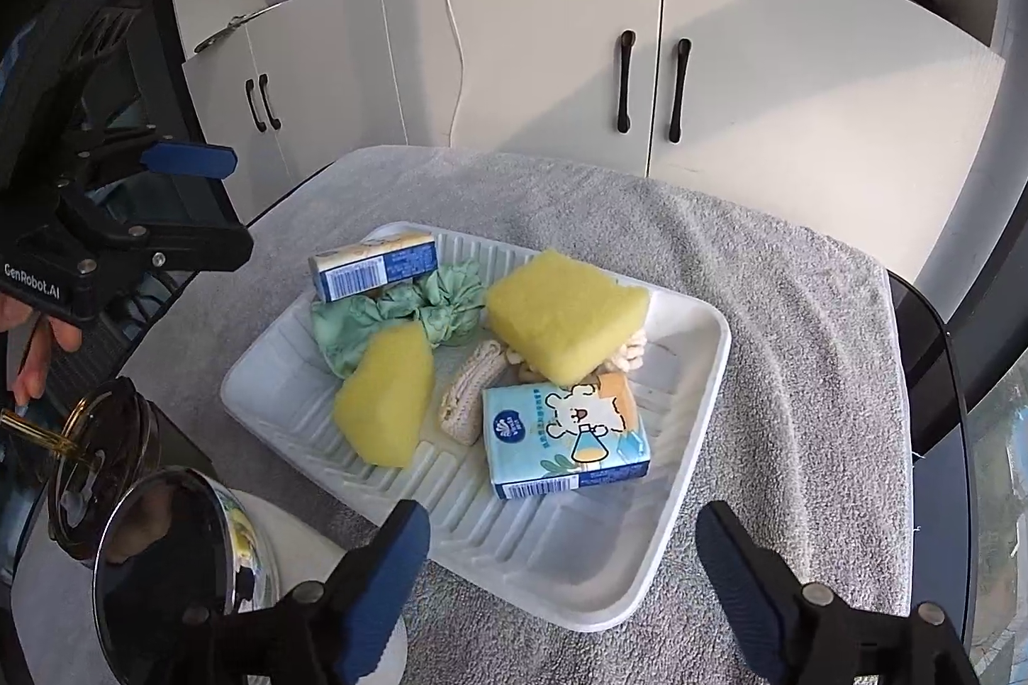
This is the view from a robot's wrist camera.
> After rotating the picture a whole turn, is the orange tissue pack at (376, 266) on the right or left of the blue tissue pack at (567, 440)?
Left
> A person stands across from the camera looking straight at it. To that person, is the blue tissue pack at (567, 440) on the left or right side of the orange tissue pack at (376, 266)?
Left
